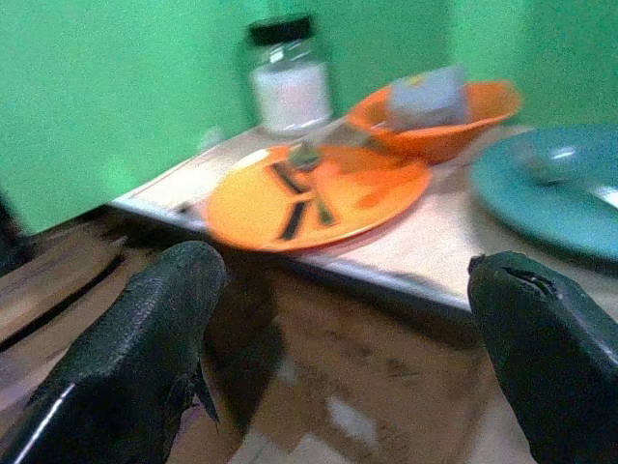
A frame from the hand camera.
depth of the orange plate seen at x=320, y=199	0.379 m
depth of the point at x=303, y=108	0.535 m
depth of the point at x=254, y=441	0.852 m
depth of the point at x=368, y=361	0.562 m
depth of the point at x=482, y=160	0.345 m
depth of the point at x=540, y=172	0.348 m
